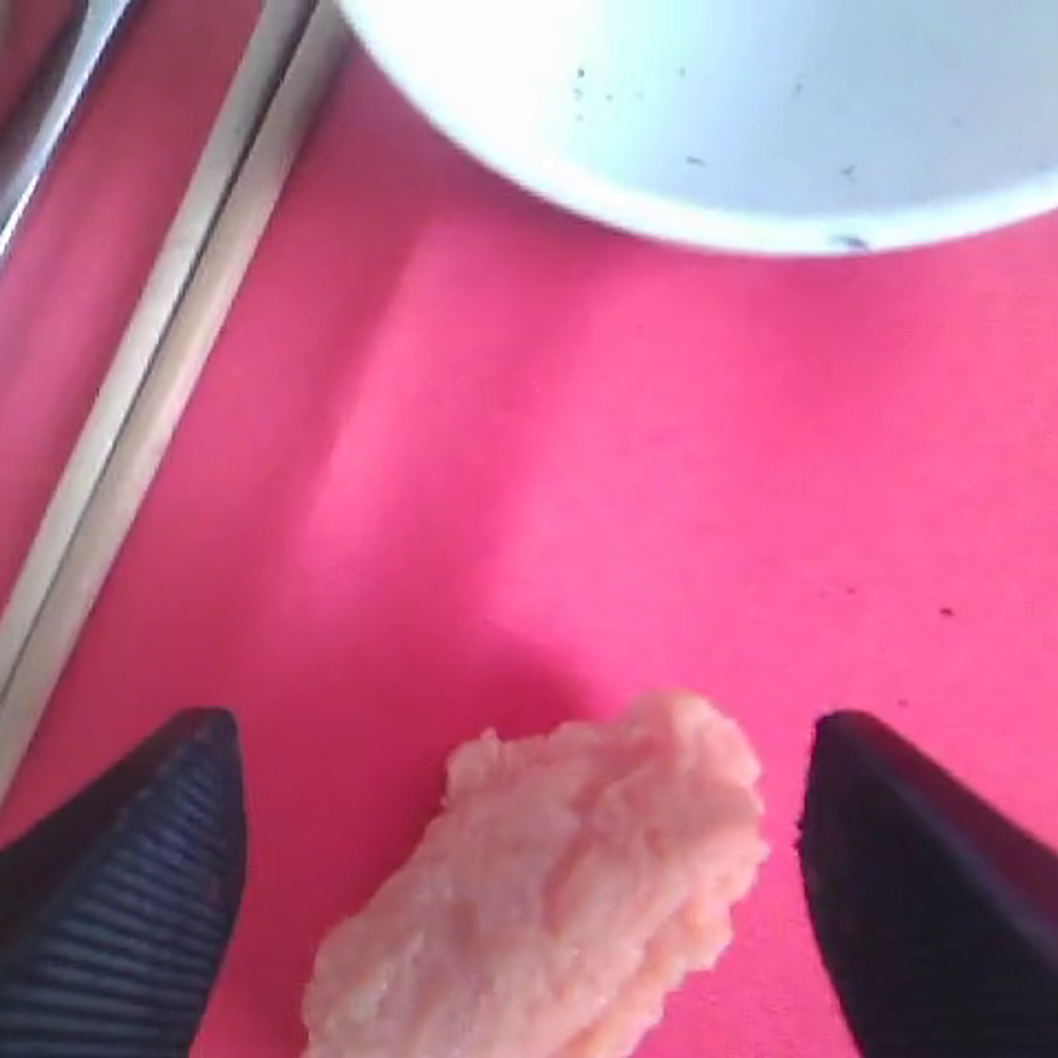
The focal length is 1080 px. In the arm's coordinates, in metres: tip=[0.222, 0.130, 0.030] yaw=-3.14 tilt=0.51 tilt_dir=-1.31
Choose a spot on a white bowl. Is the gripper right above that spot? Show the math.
White bowl: pixel (772, 126)
Spot straight below the gripper: (552, 768)
Offset right in the image ≈ 0.030 m
Offset up in the image ≈ 0.096 m
Image right, in the arm's axes = (cos(yaw), sin(yaw)) = (cos(-3.14), sin(-3.14)) = (-1.000, -0.002)
Image up, in the arm's axes = (-sin(yaw), cos(yaw)) = (0.002, -1.000)
Move = offset right · image right + offset up · image up = 0.030 · (-1.000, -0.002) + 0.096 · (0.002, -1.000) = (-0.030, -0.096) m
New position = tip + move = (0.222, 0.130) + (-0.030, -0.096) = (0.192, 0.034) m
Distance to move = √((-0.030)² + (-0.096)²) = 0.101 m
Lined up (within 0.02 m)? 0.101 ≥ 0.02, so no
